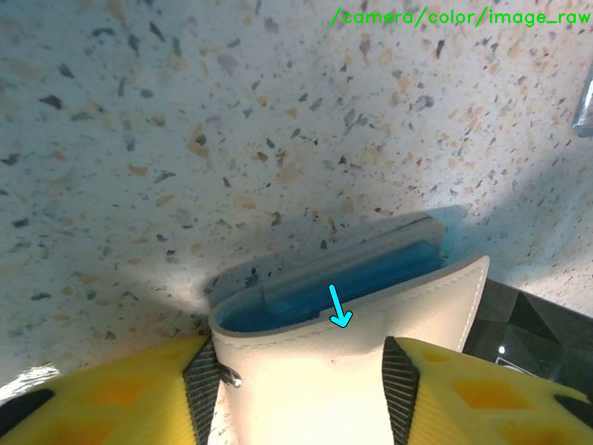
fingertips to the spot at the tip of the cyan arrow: 1.0 cm to the right, 1.2 cm up, 0.2 cm back
